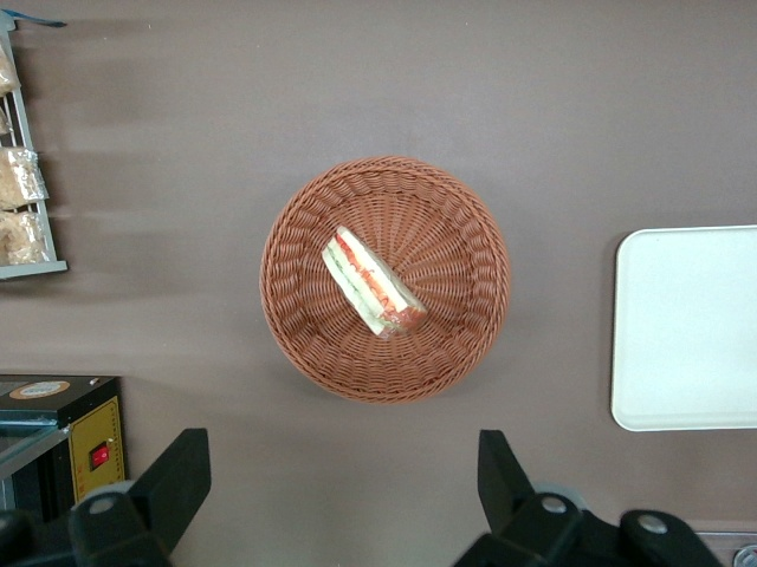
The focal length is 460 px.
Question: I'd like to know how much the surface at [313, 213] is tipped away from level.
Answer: approx. 58 deg

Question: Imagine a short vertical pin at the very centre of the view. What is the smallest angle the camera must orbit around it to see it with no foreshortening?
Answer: approx. 82 deg

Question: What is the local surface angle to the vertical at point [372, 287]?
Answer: approx. 50 deg

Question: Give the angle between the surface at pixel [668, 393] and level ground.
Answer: approx. 0 deg

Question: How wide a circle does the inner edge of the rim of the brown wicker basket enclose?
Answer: approx. 0.273 m

